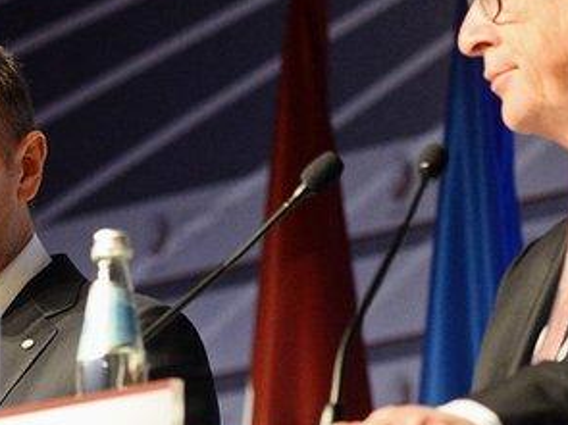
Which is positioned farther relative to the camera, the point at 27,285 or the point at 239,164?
the point at 239,164

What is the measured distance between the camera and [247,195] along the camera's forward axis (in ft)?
39.6

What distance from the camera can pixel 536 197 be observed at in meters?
11.1

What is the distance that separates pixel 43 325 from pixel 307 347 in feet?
10.6

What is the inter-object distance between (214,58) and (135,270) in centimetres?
61

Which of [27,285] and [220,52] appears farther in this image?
[220,52]

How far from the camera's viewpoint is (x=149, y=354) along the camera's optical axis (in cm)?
722

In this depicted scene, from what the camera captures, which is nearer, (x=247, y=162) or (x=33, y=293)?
(x=33, y=293)

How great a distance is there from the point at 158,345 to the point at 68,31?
18.6 ft

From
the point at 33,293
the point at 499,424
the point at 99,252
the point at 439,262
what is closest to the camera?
the point at 499,424

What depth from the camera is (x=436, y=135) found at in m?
11.4

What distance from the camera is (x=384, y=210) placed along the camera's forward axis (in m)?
11.6

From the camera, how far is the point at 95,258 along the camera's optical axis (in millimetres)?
5903

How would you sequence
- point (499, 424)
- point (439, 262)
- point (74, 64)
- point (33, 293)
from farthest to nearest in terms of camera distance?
point (74, 64), point (439, 262), point (33, 293), point (499, 424)

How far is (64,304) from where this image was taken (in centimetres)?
793

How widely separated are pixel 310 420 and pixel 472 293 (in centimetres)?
52

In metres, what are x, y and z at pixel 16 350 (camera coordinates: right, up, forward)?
(-0.45, -0.23, 7.77)

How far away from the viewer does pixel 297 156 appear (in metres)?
11.4

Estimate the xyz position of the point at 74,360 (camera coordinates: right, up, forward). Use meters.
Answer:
(-0.34, -0.24, 7.50)

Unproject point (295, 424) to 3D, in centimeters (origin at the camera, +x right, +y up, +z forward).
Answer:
(3, -50, 1102)

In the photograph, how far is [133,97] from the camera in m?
12.6

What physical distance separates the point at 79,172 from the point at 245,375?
1060 millimetres

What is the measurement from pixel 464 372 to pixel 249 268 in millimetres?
1525
